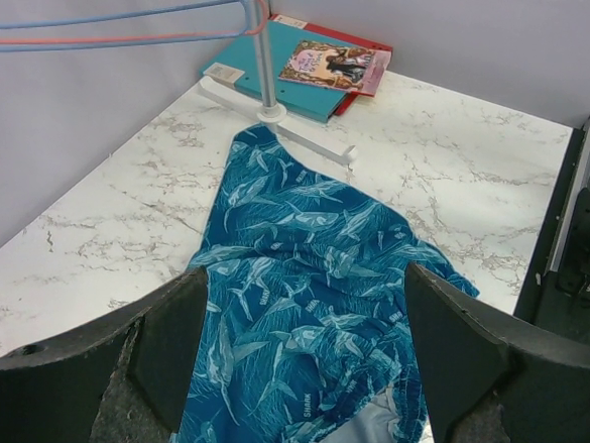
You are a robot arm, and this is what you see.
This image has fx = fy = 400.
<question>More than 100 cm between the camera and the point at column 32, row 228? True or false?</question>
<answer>False</answer>
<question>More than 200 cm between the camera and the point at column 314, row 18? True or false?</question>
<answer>False</answer>
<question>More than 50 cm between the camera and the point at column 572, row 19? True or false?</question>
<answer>True</answer>
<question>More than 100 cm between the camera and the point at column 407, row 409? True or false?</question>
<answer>False</answer>
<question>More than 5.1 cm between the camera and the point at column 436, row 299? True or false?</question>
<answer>True</answer>
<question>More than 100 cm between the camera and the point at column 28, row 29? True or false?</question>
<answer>False</answer>
